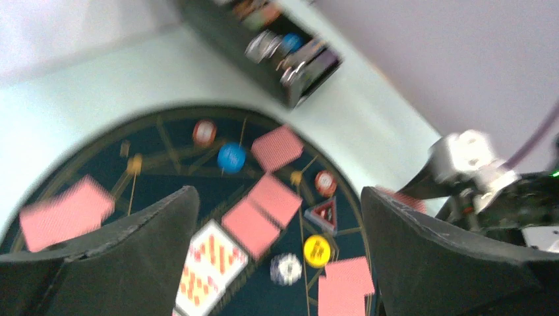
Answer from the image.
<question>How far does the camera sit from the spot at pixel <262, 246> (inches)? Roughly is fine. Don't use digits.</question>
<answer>nineteen inches</answer>
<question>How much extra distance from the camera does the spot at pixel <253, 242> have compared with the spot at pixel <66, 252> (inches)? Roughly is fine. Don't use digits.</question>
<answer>sixteen inches</answer>
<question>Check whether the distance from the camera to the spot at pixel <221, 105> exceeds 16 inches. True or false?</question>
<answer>true</answer>
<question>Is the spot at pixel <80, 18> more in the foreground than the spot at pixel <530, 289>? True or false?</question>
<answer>false</answer>
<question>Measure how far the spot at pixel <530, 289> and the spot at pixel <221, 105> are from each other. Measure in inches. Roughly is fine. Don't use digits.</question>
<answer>twenty-three inches</answer>
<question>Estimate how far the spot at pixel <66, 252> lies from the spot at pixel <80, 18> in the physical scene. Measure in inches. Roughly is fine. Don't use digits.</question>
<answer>twenty-three inches</answer>
